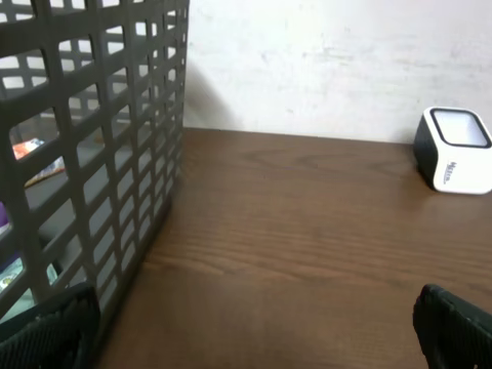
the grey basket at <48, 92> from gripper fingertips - 11.5 cm
